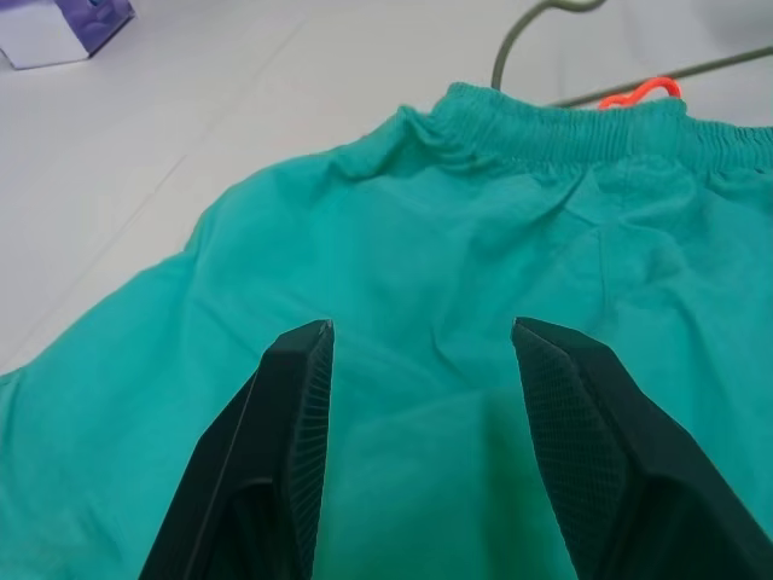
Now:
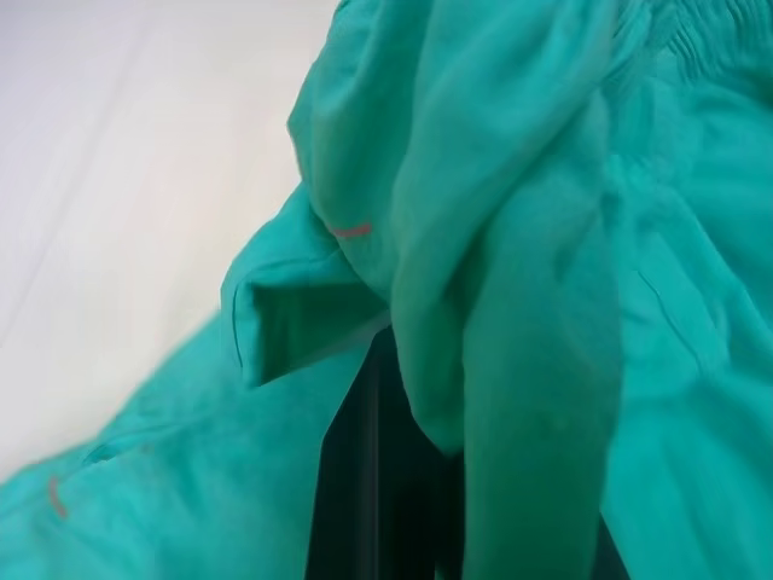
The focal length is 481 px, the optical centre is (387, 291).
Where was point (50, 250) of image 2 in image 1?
[98, 224]
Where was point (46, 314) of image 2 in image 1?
[73, 275]
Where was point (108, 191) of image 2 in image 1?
[163, 186]
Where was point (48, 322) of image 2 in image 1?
[73, 282]
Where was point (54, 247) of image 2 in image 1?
[103, 222]
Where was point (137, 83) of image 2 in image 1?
[220, 106]
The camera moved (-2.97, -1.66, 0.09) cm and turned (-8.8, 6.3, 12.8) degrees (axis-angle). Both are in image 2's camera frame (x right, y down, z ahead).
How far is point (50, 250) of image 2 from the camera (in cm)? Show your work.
Match in image 1: (98, 224)
Lens distortion: small
Corrected for the turn = (98, 224) rotated by (8.8, -6.3, -12.8) degrees = (-5, 219)
Shift in x = -5 - 50 = -55 px
Pixels from centre = -5 - 387 = -392 px
Depth = (focal length * move right - pixels from centre * move ahead) / shift = (481 * (-2.97) - (-392) * 0.09) / (-55) = (-1428.57 - (-35.28)) / (-55) = -1393.29 / (-55) = 25.3 cm
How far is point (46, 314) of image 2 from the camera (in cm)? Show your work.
Match in image 1: (73, 275)
Lens distortion: small
Corrected for the turn = (73, 275) rotated by (8.8, -6.3, -12.8) degrees = (-14, 279)
Shift in x = -14 - 46 = -60 px
Pixels from centre = -14 - 387 = -401 px
Depth = (focal length * move right - pixels from centre * move ahead) / shift = (481 * (-2.97) - (-401) * 0.09) / (-60) = (-1428.57 - (-36.09)) / (-60) = -1392.48 / (-60) = 23.2 cm
